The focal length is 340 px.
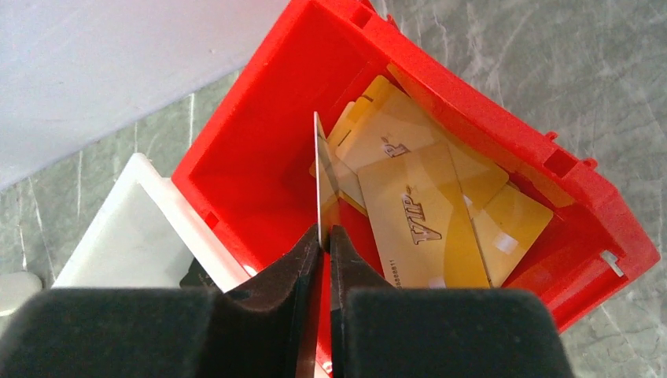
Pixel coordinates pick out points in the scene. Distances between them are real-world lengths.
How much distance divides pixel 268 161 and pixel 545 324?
18.4 cm

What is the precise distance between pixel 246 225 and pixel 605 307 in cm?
18.0

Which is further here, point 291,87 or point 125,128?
point 125,128

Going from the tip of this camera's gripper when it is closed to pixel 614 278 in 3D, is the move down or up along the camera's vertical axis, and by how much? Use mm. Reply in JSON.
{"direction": "down", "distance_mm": 18}

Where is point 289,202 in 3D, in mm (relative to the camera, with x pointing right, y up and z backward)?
(-31, -10, -214)

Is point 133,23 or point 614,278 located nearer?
point 614,278

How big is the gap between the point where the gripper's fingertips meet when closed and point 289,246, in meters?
0.04

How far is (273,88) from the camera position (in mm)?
164

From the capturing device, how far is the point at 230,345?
38mm

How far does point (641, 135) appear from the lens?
0.526ft

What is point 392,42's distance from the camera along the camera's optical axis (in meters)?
0.13

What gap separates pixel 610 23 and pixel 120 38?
0.865 feet

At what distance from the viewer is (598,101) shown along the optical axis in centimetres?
16.7

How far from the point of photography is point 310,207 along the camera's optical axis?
224 millimetres

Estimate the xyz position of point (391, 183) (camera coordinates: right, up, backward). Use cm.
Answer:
(3.0, 0.2, -19.7)

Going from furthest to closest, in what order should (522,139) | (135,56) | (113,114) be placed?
1. (113,114)
2. (135,56)
3. (522,139)

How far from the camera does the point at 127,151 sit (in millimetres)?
302

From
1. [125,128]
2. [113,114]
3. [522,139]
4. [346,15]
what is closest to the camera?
[522,139]

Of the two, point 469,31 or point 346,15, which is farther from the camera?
point 469,31

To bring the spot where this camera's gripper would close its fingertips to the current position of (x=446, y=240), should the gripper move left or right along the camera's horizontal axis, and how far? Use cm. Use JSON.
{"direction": "right", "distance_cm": 6.4}

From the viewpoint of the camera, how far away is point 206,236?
16.5 centimetres

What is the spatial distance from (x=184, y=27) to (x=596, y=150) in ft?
0.77

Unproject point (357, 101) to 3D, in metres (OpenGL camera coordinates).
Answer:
(0.011, 0.053, -0.210)

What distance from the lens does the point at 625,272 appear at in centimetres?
13.3

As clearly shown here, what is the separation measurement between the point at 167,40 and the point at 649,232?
28.1 centimetres

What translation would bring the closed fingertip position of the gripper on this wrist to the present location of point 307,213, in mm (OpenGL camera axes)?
(-15, 2, -69)

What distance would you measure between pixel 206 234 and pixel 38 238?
0.32 metres
